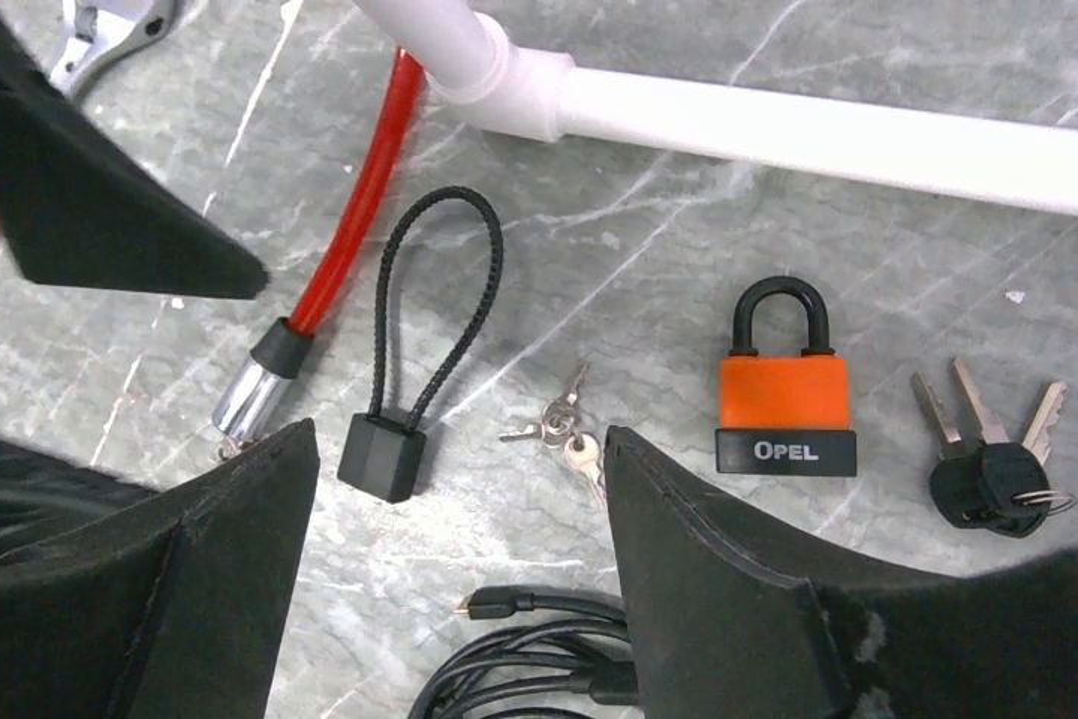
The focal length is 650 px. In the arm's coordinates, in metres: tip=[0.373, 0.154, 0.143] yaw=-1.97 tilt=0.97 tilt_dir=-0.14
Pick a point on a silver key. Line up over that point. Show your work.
Silver key: at (1051, 405)
Spot straight below the gripper: (583, 415)
Error right in the picture ≈ 0.159 m
Error up in the picture ≈ 0.005 m
Picture right, in the arm's axes = (cos(yaw), sin(yaw)) = (cos(-1.97), sin(-1.97)) = (-0.389, -0.921)
Picture up, in the arm's axes = (-sin(yaw), cos(yaw)) = (0.921, -0.389)
Move = error right · picture right + error up · picture up = 0.159 · (-0.389, -0.921) + 0.005 · (0.921, -0.389) = (-0.057, -0.148) m
Goal = tip + move = (0.373, 0.154) + (-0.057, -0.148) = (0.316, 0.006) m
Distance to move = √((-0.057)² + (-0.148)²) = 0.159 m
Lined up to begin with (within 0.02 m)? 0.159 ≥ 0.02, so no
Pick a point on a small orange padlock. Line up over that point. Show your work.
Small orange padlock: at (782, 435)
Spot straight below the gripper: (583, 415)
Error right in the picture ≈ 0.075 m
Error up in the picture ≈ -0.005 m
Picture right, in the arm's axes = (cos(yaw), sin(yaw)) = (cos(-1.97), sin(-1.97)) = (-0.389, -0.921)
Picture up, in the arm's axes = (-sin(yaw), cos(yaw)) = (0.921, -0.389)
Move = error right · picture right + error up · picture up = 0.075 · (-0.389, -0.921) + (-0.005) · (0.921, -0.389) = (-0.034, -0.067) m
Goal = tip + move = (0.373, 0.154) + (-0.034, -0.067) = (0.339, 0.087) m
Distance to move = √((-0.034)² + (-0.067)²) = 0.075 m
Lined up to begin with (within 0.02 m)? 0.075 ≥ 0.02, so no
